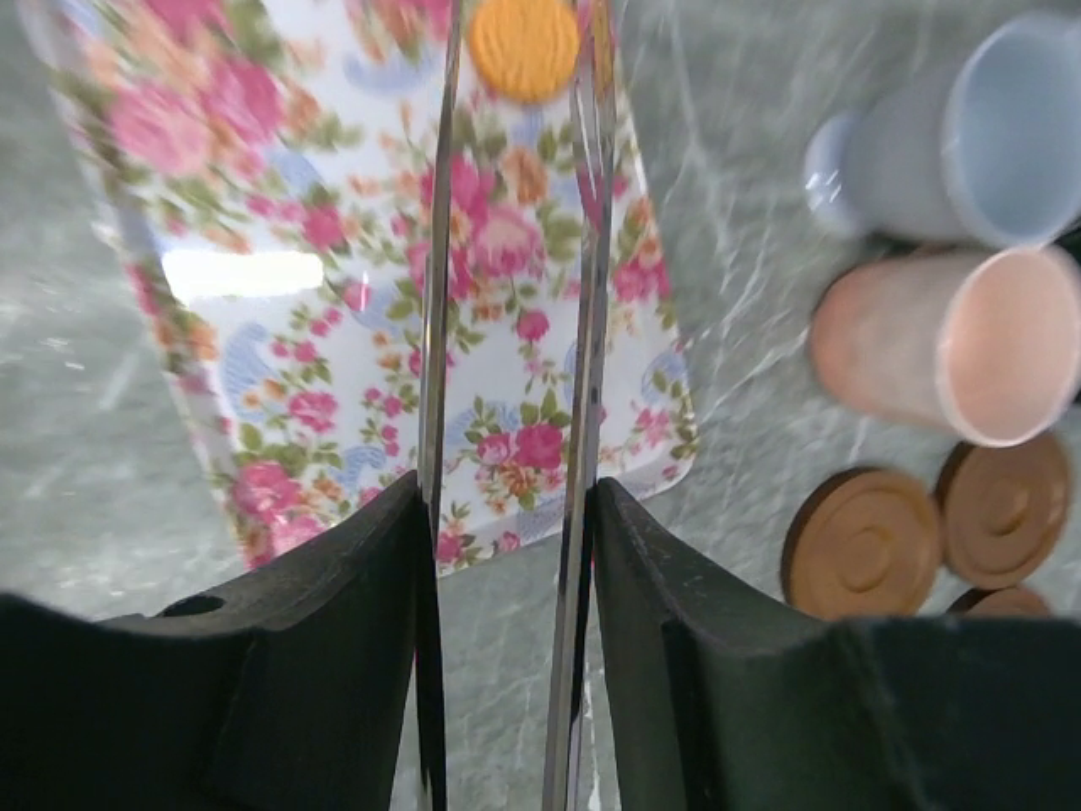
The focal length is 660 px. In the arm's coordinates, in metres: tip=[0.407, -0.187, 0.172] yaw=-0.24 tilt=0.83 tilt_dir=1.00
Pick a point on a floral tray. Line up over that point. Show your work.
Floral tray: at (254, 136)
Where the gripper would land: (411, 411)
Offset right in the picture: about -0.061 m
Offset up in the picture: about 0.112 m
Picture right, in the arm's axes = (cos(yaw), sin(yaw)) = (cos(-0.24), sin(-0.24)) = (0.971, -0.238)
Picture up, in the arm's axes = (-sin(yaw), cos(yaw)) = (0.238, 0.971)
Move = offset right * picture right + offset up * picture up = -0.061 * (0.971, -0.238) + 0.112 * (0.238, 0.971) = (-0.033, 0.123) m
Goal = tip + move = (0.407, -0.187) + (-0.033, 0.123) = (0.374, -0.064) m
Length of the move = sqrt((-0.033)^2 + 0.123^2) = 0.127 m
Lined up already (within 0.02 m)? 0.127 >= 0.02, so no
